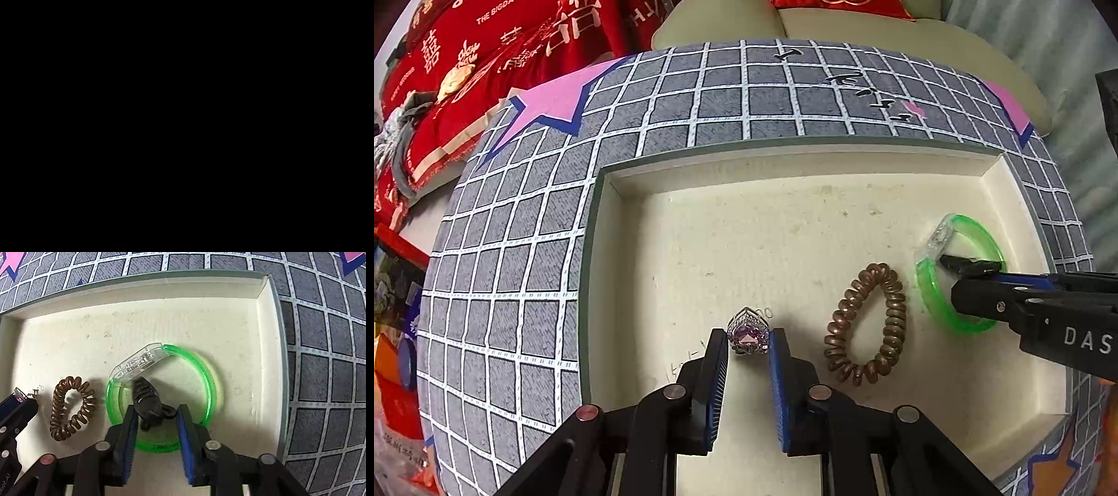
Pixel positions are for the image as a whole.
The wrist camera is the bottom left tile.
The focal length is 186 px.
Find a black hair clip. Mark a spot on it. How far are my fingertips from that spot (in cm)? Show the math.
Where the fingertips would meet: at (157, 415), depth: about 12.9 cm
Black hair clip: at (147, 402), depth: about 12.0 cm
Forward = object depth - fingertip depth = 12.0 - 12.9 = -0.9 cm
Right of the fingertips: about -0.7 cm
Down from the fingertips: about -1.2 cm
Distance = sqrt(forward^2 + right^2 + down^2) = sqrt((-0.9)^2 + (-0.7)^2 + (-1.2)^2) = 1.7 cm
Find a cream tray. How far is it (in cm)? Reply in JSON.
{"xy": [271, 327], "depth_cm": 10.5}
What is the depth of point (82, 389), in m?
0.138
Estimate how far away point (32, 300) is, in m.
0.154
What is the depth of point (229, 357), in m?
0.129
